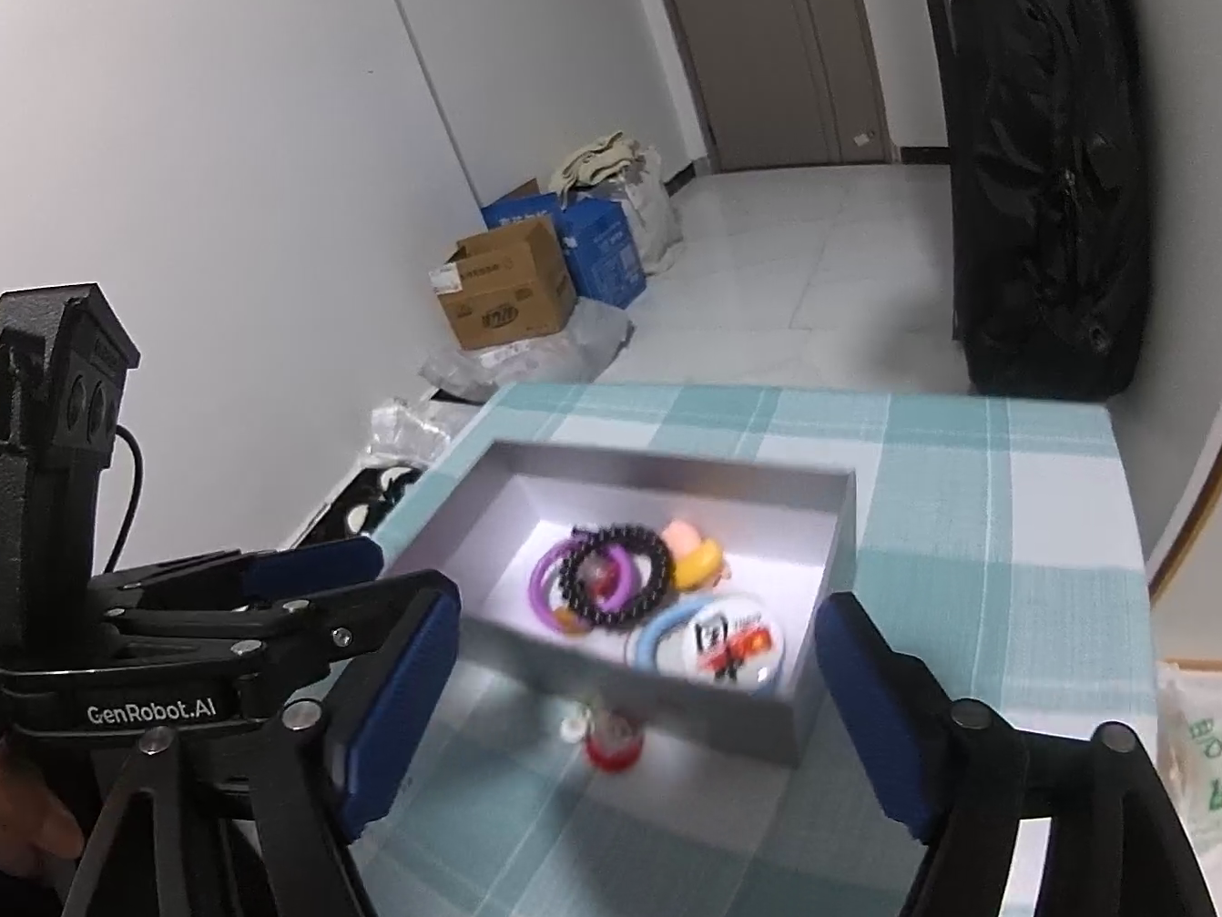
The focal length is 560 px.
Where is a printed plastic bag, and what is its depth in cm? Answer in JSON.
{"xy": [572, 355], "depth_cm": 117.9}
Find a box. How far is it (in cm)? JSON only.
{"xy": [506, 285], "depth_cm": 114.1}
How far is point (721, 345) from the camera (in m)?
1.231
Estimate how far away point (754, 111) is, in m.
2.119
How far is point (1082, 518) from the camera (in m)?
0.205
